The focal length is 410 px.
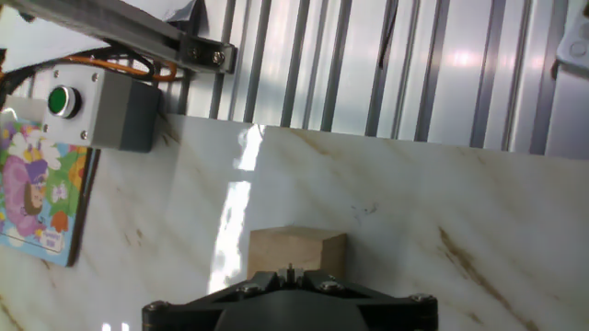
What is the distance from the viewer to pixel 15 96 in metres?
0.511

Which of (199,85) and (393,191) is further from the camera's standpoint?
(199,85)

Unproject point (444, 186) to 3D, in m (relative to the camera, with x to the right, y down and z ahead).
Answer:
(0.112, 0.019, 0.319)

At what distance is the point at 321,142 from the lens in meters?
0.361

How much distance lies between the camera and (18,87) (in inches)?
20.64

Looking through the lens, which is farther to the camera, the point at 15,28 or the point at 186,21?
the point at 15,28

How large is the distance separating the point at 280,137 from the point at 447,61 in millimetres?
153

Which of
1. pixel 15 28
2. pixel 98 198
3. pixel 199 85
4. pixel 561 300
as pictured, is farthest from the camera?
pixel 15 28

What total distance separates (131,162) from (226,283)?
168mm

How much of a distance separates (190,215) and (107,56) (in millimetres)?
210

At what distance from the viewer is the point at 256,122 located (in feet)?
1.279

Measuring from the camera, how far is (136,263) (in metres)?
0.430

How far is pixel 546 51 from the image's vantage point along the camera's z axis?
0.300 meters

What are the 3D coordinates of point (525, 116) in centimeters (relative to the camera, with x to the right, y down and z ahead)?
(16.5, -3.3, 30.3)

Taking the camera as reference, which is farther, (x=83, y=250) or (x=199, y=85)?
(x=83, y=250)

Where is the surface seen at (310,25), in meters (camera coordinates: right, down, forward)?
(0.012, -0.123, 0.377)

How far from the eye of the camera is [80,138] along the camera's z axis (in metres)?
0.376

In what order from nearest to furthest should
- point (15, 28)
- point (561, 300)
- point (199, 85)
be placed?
point (561, 300) < point (199, 85) < point (15, 28)

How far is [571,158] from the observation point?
0.289 meters

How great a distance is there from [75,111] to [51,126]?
0.038 m

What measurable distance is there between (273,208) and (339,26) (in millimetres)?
171

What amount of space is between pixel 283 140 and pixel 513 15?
0.205 metres

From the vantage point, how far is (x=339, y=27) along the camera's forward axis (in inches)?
14.40
